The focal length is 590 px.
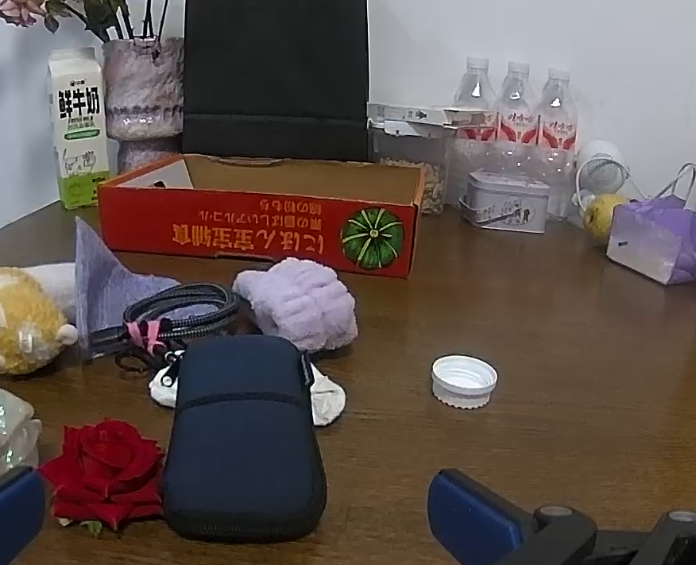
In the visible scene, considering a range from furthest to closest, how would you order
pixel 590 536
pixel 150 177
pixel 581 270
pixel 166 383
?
1. pixel 150 177
2. pixel 581 270
3. pixel 166 383
4. pixel 590 536

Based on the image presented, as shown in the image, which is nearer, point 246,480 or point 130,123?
point 246,480

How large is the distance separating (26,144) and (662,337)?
99.6cm

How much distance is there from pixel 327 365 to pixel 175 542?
181mm

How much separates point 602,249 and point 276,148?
44.8cm

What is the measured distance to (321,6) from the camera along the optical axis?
2.326ft

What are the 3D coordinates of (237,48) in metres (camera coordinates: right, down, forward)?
(-0.138, -0.318, 0.742)

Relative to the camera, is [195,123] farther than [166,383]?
Yes

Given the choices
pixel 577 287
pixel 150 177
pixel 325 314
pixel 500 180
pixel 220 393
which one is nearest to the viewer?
pixel 220 393

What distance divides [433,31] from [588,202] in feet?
1.087

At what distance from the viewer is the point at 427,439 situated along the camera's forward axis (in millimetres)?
318

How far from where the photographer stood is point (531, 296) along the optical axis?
1.774 ft

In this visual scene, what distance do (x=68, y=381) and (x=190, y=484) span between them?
0.159 metres

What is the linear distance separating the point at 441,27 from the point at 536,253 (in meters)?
0.373

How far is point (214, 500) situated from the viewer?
0.743 feet

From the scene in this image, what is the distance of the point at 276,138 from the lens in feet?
2.539

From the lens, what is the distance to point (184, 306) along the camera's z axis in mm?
446

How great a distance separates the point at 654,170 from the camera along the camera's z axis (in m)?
0.845

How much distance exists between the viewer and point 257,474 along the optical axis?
0.241 m

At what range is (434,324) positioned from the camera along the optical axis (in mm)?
463

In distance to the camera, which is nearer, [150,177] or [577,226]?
[150,177]

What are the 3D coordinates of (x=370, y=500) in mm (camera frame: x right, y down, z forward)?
(13, 102, 268)

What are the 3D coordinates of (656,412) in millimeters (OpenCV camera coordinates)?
(215, 81, 359)
